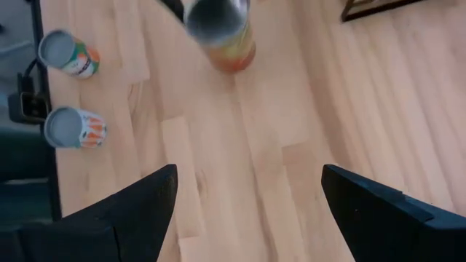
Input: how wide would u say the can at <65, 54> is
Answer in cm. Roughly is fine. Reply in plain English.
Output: About 6 cm across.
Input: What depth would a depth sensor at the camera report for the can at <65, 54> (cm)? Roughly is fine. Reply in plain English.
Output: The camera is 37 cm from the can at <65, 54>.
